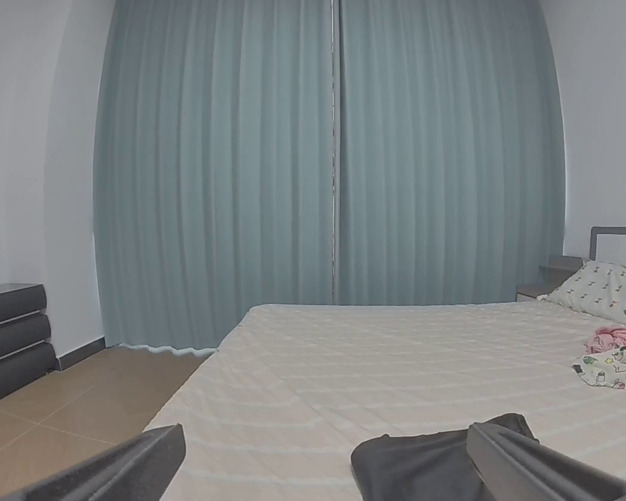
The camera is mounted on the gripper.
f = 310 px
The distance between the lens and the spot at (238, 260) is 1.9 m.
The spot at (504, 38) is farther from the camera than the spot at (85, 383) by 0.4 m.
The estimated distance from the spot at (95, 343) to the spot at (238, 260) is 1.2 m.
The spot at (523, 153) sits 1.8 m from the camera.
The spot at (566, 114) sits 1.7 m from the camera.
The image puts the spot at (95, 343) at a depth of 1.9 m.
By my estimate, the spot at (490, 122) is 1.8 m from the camera.
